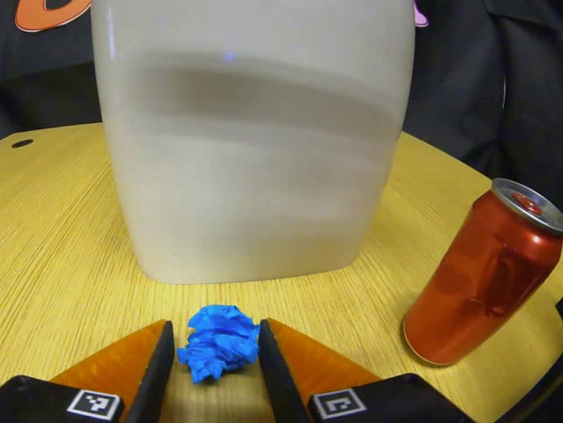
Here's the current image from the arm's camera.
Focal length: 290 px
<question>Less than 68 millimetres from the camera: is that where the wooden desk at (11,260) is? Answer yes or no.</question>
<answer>no</answer>
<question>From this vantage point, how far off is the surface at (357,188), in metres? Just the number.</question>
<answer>0.165</answer>
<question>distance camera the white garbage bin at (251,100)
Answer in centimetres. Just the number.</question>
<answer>11.7</answer>
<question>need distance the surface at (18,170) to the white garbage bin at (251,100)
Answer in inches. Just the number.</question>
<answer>15.6</answer>
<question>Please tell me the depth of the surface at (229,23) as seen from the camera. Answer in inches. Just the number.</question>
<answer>3.6</answer>
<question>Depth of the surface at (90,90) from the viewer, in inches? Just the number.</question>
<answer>19.8</answer>
